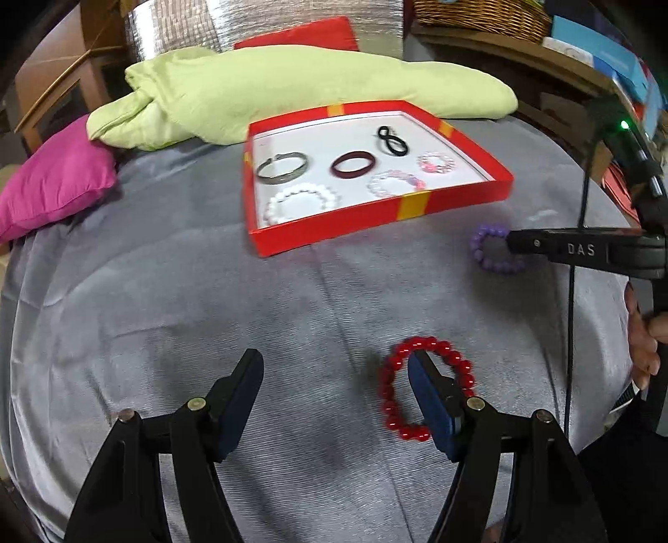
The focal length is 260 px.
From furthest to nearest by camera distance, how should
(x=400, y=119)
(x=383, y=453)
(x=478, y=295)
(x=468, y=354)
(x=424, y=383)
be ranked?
1. (x=400, y=119)
2. (x=478, y=295)
3. (x=468, y=354)
4. (x=383, y=453)
5. (x=424, y=383)

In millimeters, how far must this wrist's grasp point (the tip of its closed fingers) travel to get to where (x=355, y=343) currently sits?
29

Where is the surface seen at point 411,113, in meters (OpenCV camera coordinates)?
(0.130, -0.289, 0.344)

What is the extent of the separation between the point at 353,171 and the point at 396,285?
0.453 ft

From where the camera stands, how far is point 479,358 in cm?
14.2

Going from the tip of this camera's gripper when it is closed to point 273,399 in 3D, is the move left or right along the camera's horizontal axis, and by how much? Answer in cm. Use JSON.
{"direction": "left", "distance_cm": 3.6}

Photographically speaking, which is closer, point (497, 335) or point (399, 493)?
point (399, 493)

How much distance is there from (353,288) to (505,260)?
13.4 centimetres

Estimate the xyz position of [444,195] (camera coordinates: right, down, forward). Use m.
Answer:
(0.097, -0.079, 0.200)

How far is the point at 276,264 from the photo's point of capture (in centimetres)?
20.0

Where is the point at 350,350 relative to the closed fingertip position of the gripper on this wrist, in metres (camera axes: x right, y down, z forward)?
(0.010, 0.005, 0.024)

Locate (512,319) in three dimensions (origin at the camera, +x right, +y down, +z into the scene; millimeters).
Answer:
(130, 24, 153)

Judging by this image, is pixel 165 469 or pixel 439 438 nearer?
pixel 439 438

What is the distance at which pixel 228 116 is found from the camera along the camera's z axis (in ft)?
1.026

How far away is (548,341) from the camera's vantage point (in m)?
0.140

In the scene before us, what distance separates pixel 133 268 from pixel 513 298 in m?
0.359

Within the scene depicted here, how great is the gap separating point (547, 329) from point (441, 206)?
14.2 centimetres

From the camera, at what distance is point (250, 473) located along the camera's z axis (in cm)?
11.6

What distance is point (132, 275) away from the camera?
209 millimetres

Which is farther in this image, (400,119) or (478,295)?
(400,119)

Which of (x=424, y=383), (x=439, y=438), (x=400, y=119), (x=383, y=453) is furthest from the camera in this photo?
(x=400, y=119)

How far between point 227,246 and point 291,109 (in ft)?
0.910

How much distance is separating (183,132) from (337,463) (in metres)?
0.474

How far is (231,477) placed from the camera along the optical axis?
0.372 ft

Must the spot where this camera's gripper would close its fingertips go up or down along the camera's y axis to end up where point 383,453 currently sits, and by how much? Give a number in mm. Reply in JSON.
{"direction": "down", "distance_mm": 60}

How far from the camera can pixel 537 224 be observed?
0.664 feet

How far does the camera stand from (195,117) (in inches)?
11.32
